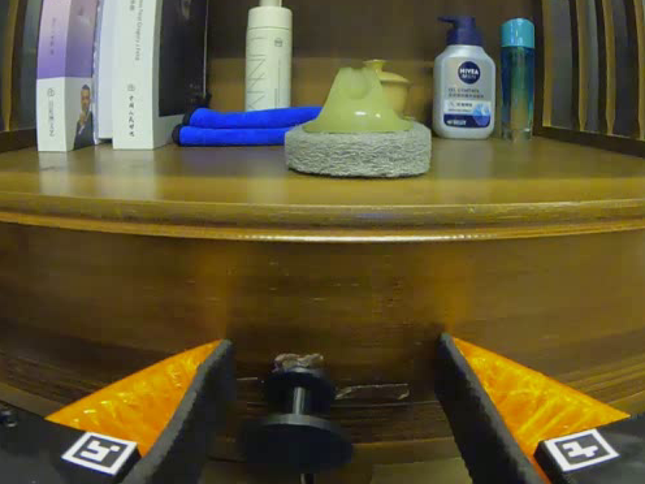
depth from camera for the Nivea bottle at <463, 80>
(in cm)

~36.4 centimetres

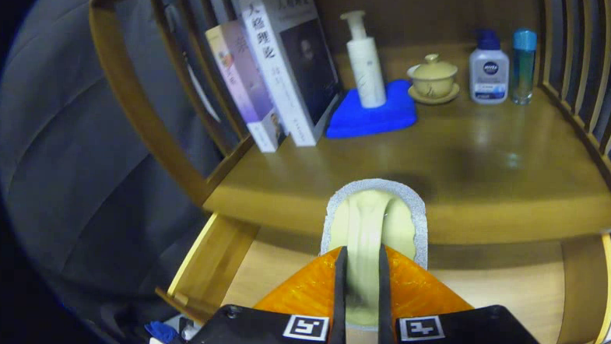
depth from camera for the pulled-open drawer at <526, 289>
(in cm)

~18.8 centimetres

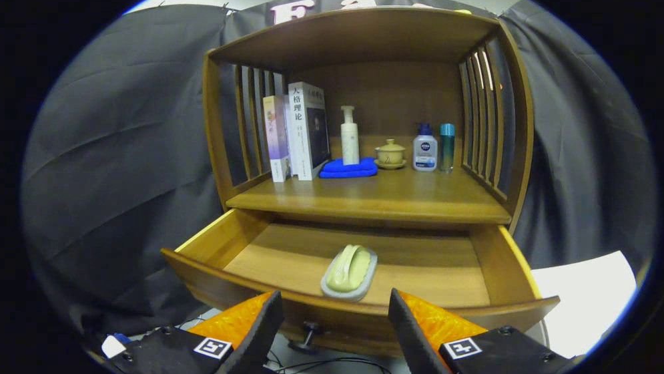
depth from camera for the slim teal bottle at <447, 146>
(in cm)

~49.2 centimetres

